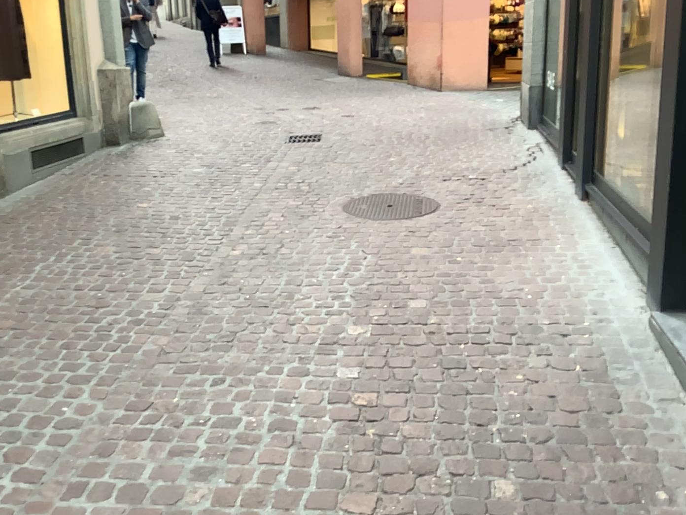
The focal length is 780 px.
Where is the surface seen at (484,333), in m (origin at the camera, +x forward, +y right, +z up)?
(3.58, 0.63, -0.34)

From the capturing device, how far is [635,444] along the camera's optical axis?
2.73m

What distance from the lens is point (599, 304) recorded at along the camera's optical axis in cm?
381

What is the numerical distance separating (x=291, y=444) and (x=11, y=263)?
2.78 meters

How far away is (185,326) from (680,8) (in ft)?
8.47

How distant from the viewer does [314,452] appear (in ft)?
9.01

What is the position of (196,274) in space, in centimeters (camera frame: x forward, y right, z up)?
(449, -85, -10)

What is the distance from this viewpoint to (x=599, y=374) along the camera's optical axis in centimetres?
318

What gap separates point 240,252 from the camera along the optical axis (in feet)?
15.9

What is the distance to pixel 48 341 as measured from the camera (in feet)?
12.0

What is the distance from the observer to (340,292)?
13.6 feet

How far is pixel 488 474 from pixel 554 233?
8.30 ft

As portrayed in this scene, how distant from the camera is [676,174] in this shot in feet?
11.0

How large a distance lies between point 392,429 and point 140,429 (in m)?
0.93

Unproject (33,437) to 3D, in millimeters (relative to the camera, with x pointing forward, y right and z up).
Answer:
(2862, -1148, -667)

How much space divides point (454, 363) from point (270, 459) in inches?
38.5

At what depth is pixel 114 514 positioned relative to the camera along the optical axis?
244 centimetres
